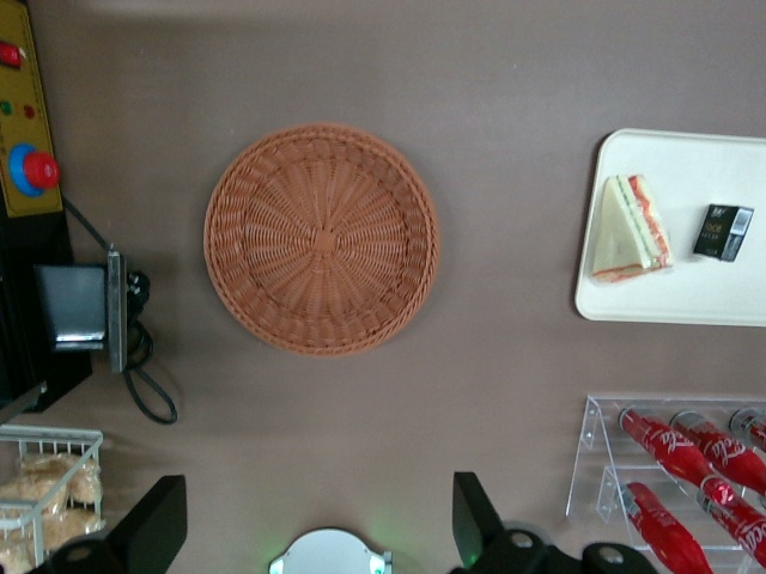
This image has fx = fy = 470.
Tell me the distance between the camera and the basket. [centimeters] 61.5
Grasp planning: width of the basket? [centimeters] 29.2
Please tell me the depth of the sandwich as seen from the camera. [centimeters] 58.1
